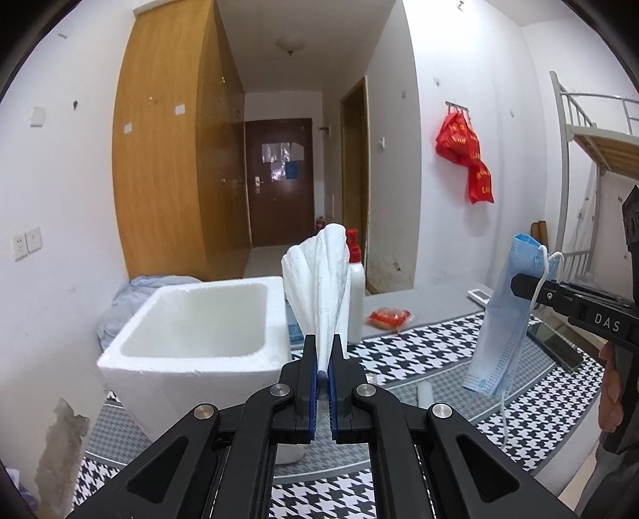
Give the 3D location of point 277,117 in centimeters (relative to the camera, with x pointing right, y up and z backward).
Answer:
(-67.6, 248.5, -319.3)

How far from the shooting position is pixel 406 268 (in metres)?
1.616

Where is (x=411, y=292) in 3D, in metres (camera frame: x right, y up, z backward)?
(0.238, -0.038, -0.616)

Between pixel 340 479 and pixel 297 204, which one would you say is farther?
pixel 297 204

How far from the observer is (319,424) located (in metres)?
0.275

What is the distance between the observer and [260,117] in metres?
3.132

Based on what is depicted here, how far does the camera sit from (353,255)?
39.4cm

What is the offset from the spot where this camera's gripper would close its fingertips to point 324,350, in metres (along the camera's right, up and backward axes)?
(0.002, 0.004, 0.029)

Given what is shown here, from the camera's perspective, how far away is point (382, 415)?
66 millimetres

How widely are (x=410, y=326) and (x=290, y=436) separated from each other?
1.482 ft

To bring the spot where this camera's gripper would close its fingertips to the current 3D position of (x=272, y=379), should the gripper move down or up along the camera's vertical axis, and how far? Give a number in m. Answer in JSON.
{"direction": "down", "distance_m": 0.038}

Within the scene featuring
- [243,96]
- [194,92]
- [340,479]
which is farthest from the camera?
[243,96]

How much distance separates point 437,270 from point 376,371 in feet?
4.488

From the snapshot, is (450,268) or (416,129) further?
(450,268)

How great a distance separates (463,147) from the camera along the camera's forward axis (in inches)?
43.83

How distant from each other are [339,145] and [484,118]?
1834mm

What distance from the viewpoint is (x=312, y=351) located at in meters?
0.101

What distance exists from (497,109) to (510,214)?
0.860 meters

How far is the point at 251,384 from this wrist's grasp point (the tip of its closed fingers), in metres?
0.073

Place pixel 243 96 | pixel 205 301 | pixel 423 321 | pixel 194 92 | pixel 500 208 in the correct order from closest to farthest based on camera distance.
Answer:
pixel 205 301, pixel 423 321, pixel 194 92, pixel 500 208, pixel 243 96

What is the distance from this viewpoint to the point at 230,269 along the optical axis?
6.571 ft

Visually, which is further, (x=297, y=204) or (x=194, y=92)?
(x=297, y=204)

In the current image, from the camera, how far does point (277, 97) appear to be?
10.039 ft

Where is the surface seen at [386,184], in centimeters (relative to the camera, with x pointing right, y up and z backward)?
(49.4, 70.6, -173.1)

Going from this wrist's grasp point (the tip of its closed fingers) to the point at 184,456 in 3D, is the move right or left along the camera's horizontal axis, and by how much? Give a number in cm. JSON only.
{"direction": "left", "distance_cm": 3.7}

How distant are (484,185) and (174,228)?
6.333 ft

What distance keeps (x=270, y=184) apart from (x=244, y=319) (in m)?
3.655
